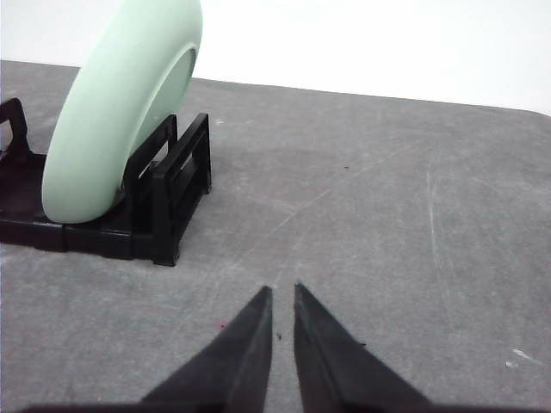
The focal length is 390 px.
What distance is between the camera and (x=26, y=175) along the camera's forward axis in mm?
376

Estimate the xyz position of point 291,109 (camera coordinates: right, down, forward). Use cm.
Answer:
(1.3, -14.8, 60.2)

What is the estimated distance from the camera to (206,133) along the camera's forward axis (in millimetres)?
356

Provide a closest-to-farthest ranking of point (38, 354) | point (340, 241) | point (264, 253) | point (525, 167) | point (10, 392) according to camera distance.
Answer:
point (10, 392)
point (38, 354)
point (264, 253)
point (340, 241)
point (525, 167)

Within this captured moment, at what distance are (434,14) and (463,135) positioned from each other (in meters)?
0.205

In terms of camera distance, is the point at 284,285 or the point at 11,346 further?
the point at 284,285

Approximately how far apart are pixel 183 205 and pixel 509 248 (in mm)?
284

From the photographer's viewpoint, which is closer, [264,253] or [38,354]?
[38,354]

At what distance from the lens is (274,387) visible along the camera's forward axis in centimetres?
22.0

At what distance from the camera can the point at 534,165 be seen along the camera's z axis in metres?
0.494

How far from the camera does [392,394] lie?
6.9cm

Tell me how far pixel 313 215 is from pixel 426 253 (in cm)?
10.4

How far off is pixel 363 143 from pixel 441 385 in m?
0.341

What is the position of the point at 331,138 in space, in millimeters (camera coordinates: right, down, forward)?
(66, -91, 523)

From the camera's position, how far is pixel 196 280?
28.5 cm

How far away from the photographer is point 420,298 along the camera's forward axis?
0.938 ft

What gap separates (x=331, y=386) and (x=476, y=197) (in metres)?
0.398

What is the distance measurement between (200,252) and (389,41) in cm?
50.7

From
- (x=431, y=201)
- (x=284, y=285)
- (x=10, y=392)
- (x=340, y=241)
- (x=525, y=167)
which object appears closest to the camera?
(x=10, y=392)

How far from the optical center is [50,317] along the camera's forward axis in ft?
0.814

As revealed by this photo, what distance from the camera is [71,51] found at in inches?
27.44

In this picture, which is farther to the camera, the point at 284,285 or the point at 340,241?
the point at 340,241

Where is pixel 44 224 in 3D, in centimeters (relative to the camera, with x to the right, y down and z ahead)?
(-17.7, 1.4, 29.1)
